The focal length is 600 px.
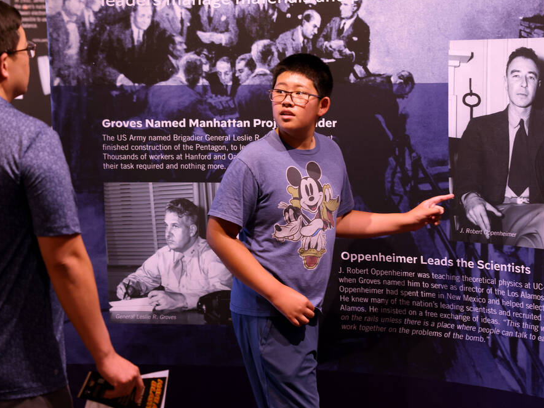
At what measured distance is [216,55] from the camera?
2.52 meters

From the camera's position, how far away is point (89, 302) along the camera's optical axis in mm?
1344

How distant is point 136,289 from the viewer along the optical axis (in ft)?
8.72

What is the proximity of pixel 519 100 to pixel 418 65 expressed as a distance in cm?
40

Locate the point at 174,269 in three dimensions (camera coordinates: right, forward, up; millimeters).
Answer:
(-436, 2640, -295)

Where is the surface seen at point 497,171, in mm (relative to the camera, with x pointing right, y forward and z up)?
(871, 2350, 125)

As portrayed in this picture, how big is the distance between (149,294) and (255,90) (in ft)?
3.34

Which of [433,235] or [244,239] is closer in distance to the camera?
[244,239]

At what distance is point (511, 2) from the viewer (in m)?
2.29

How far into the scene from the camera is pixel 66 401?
1.41 m

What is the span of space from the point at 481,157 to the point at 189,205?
122cm

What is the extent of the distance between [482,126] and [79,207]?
1732mm

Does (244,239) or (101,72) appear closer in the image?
(244,239)

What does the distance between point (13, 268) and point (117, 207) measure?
52.1 inches

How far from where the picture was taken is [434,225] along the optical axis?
2450 mm

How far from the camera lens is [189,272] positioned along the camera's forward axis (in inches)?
104

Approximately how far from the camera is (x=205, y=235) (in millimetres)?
2635

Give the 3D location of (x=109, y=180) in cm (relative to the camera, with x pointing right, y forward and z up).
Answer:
(-72, 262, 10)

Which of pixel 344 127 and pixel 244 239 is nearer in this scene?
pixel 244 239

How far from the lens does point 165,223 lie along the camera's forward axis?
263cm

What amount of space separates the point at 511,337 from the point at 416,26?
128cm
